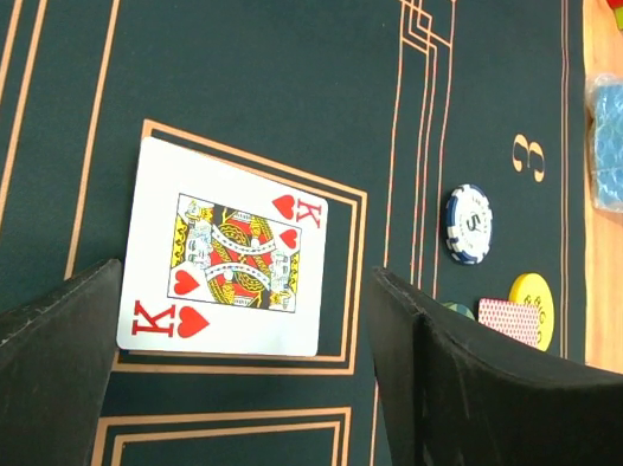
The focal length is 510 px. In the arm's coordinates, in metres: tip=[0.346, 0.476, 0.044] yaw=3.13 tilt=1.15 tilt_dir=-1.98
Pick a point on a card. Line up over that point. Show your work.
Card: at (227, 230)
Where the gripper would land: (194, 276)
Offset right in the picture ≈ 0.013 m
Offset up in the picture ≈ 0.016 m
Picture right, in the arm's axes = (cos(yaw), sin(yaw)) = (cos(3.13), sin(3.13)) = (-1.000, 0.012)
Picture up, in the arm's axes = (-sin(yaw), cos(yaw)) = (-0.012, -1.000)
Move = offset right * picture right + offset up * picture up = 0.013 * (-1.000, 0.012) + 0.016 * (-0.012, -1.000) = (-0.013, -0.016) m
Target = tip + move = (0.346, 0.476) + (-0.013, -0.016) = (0.333, 0.460) m
Distance to move = sqrt((-0.013)^2 + (-0.016)^2) = 0.021 m
Already lined up (within 0.02 m)? 0.021 >= 0.02, so no
